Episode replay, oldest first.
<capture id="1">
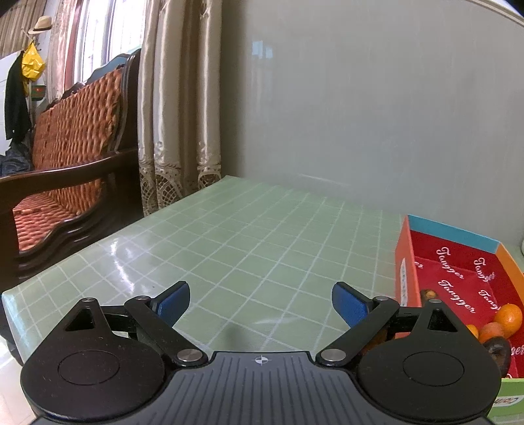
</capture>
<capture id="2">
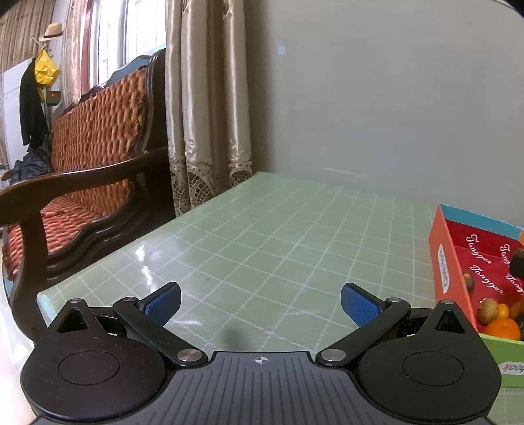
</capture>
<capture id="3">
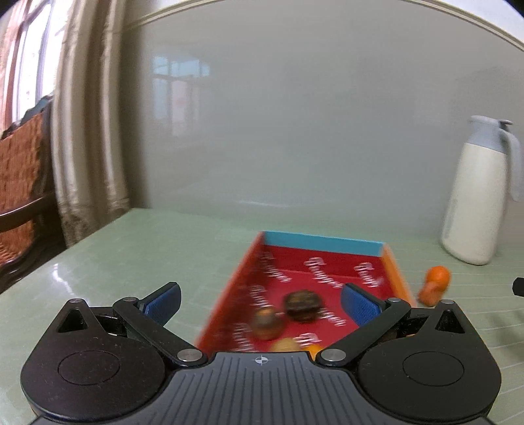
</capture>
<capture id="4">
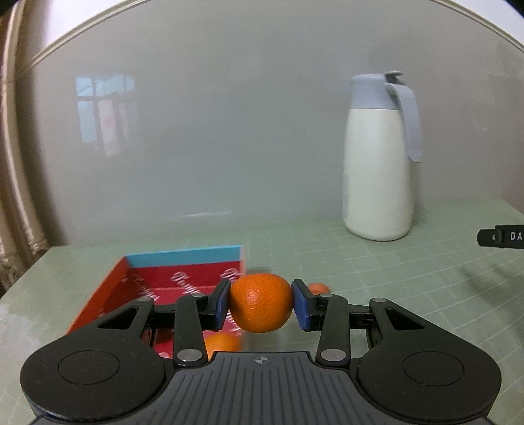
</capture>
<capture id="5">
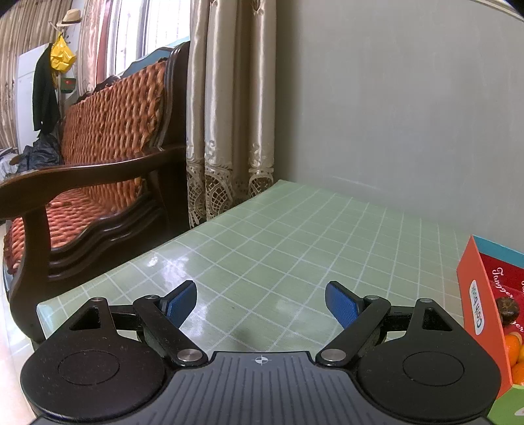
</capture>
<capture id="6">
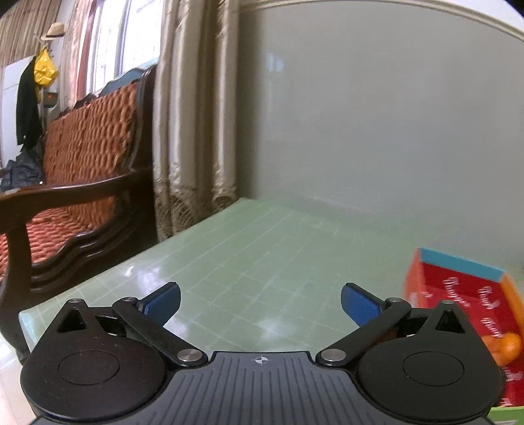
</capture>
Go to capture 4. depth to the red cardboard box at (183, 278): 305 mm
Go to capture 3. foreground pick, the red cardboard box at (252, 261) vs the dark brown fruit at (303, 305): the dark brown fruit
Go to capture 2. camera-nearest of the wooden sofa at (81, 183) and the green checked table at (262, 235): the green checked table
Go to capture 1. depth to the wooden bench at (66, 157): 757 mm
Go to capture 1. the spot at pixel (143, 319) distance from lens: 77 mm
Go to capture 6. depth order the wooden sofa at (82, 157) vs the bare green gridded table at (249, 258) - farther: the wooden sofa
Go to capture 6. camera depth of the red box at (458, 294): 260 mm
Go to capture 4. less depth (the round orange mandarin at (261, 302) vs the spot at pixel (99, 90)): the round orange mandarin at (261, 302)
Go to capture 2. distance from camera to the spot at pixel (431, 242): 267 mm
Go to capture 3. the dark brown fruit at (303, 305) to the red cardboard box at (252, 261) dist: 79 mm
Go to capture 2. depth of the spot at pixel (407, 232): 317 mm
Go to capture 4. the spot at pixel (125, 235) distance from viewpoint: 516 mm
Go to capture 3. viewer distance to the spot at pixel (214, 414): 40 mm
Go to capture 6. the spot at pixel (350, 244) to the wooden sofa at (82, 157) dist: 1023 mm
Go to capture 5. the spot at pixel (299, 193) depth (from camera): 490 mm
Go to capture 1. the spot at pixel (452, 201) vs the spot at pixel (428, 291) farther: the spot at pixel (452, 201)
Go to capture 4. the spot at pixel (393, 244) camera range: 355 mm
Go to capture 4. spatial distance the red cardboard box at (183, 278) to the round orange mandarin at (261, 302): 212 mm
